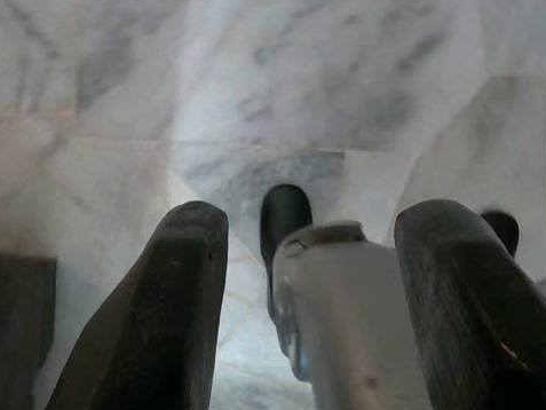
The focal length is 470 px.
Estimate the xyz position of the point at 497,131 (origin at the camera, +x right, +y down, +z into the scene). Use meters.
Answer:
(0.309, -0.102, 0.626)

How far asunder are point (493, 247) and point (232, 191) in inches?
22.25

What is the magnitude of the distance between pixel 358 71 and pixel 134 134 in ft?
1.033

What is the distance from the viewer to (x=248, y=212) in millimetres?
635

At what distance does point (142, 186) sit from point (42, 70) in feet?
0.661

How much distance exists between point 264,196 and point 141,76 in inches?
9.12

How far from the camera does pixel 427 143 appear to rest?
24.61 inches

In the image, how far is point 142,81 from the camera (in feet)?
2.014

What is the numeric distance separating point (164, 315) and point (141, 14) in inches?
24.51

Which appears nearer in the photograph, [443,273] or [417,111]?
[443,273]

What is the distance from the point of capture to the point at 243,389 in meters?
0.661

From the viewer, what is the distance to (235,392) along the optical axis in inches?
26.00

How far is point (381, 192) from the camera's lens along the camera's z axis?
633mm

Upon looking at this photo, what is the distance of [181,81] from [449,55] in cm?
36.3

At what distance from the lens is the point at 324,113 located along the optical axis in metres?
0.618

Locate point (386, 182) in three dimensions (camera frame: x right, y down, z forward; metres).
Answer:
(0.155, -0.031, 0.631)

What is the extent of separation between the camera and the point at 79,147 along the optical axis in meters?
0.624

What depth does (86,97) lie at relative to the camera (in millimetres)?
616

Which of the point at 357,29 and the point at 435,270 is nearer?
the point at 435,270

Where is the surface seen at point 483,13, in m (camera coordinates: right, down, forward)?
(0.284, -0.259, 0.607)

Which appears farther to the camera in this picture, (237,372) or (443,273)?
(237,372)
